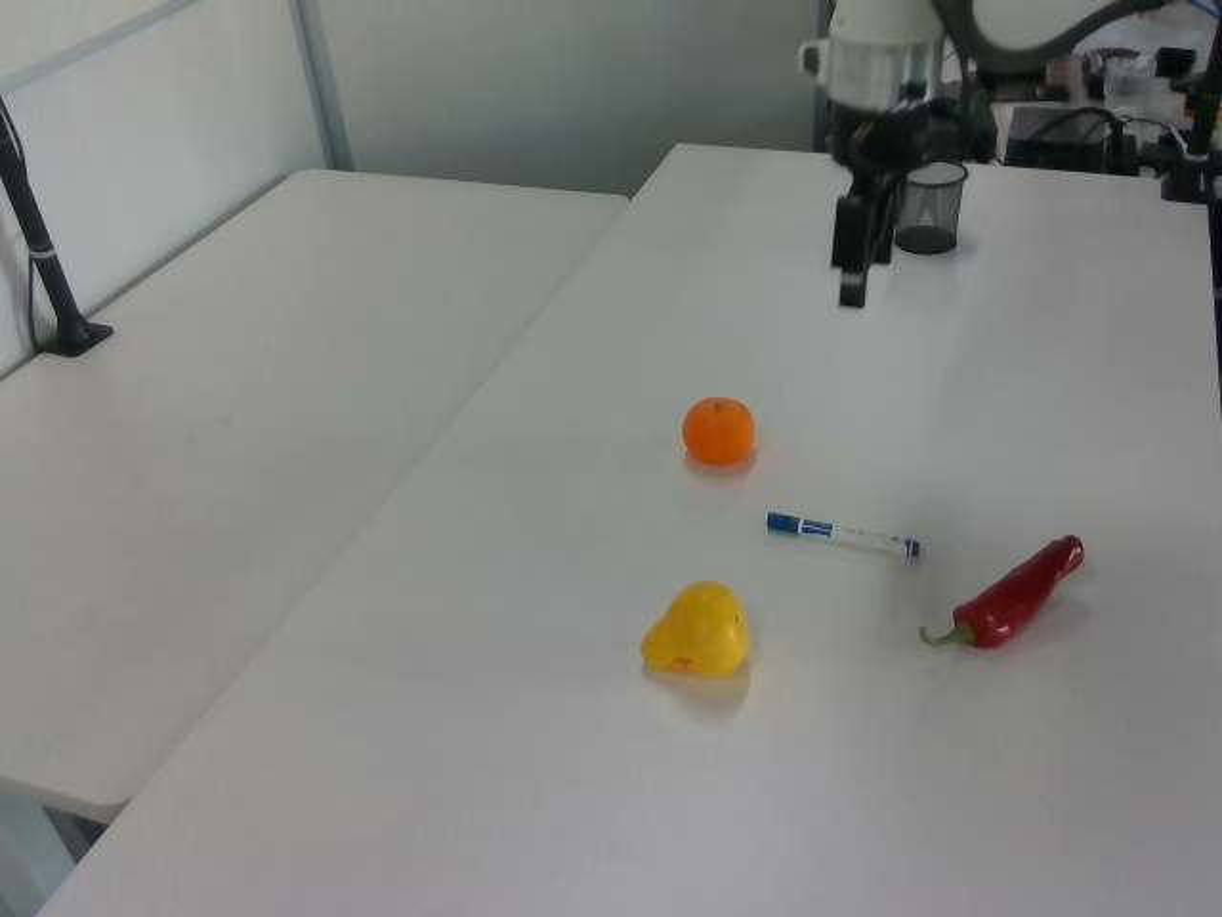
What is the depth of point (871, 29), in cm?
85.8
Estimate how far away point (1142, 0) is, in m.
0.741
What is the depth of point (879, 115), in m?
0.943
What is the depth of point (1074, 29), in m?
0.753
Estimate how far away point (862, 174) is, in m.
0.927
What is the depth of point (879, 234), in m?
0.948
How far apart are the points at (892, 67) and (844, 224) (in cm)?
12.1
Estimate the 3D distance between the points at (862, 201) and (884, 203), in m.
0.038
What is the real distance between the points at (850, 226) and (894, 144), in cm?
7.0
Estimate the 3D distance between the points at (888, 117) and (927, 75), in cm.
4.3
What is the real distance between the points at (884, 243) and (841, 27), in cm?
22.1
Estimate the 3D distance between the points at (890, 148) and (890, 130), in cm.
1.4
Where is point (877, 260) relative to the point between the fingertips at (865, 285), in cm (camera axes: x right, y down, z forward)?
1.7, -2.7, 3.0
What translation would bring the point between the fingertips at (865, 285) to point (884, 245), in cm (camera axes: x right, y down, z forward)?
2.1, -3.9, 1.9
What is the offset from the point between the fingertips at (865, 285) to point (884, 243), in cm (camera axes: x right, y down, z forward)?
2.1, -4.0, 1.8
